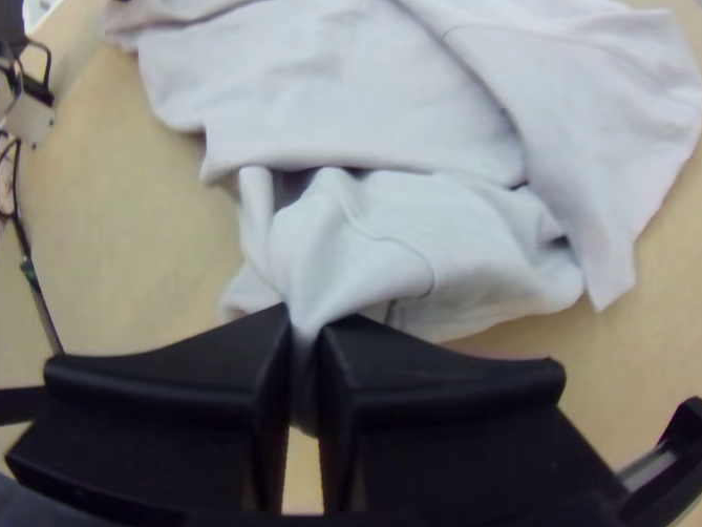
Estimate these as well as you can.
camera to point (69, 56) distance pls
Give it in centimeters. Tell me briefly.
Point (69, 56) is at a depth of 30.3 centimeters.

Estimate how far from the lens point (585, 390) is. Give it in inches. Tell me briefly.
The z-distance from the camera to point (585, 390) is 7.2 inches.

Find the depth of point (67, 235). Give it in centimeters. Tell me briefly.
The distance from the camera to point (67, 235) is 26.3 centimeters.

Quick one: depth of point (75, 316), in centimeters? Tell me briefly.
Looking through the camera, point (75, 316) is about 25.2 centimeters away.

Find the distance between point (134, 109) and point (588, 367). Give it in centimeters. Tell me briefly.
Point (134, 109) and point (588, 367) sit about 41.2 centimeters from each other.

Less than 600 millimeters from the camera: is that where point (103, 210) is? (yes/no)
Yes

